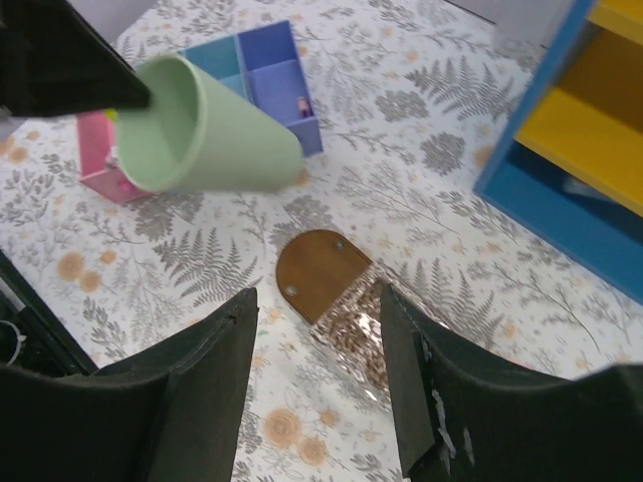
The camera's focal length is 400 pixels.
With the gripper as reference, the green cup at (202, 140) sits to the left.
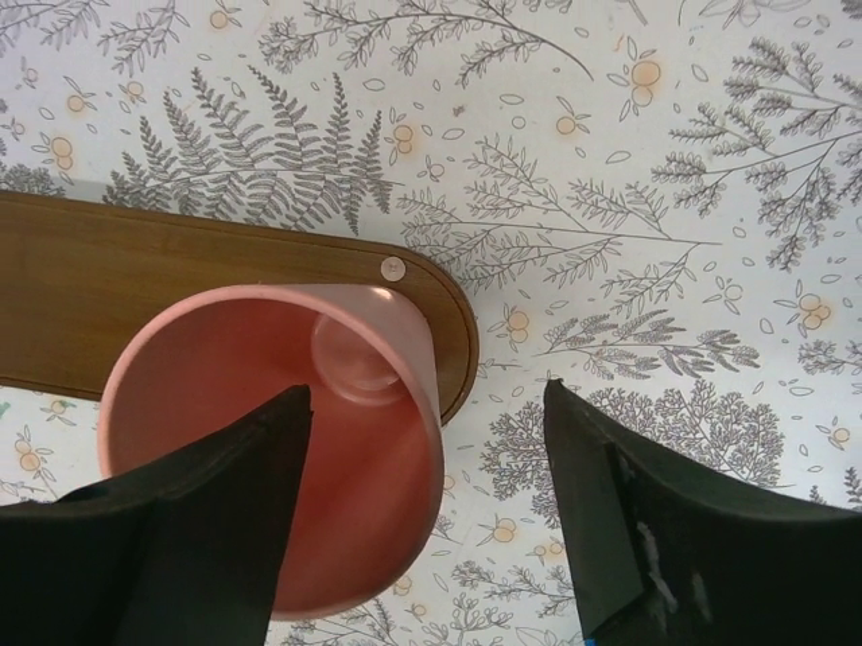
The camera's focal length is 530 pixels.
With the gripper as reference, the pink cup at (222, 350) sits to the left.
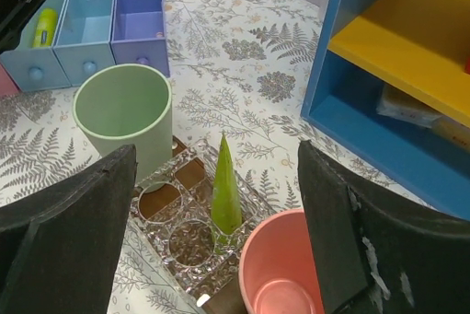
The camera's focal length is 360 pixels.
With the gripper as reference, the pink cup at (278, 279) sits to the right.
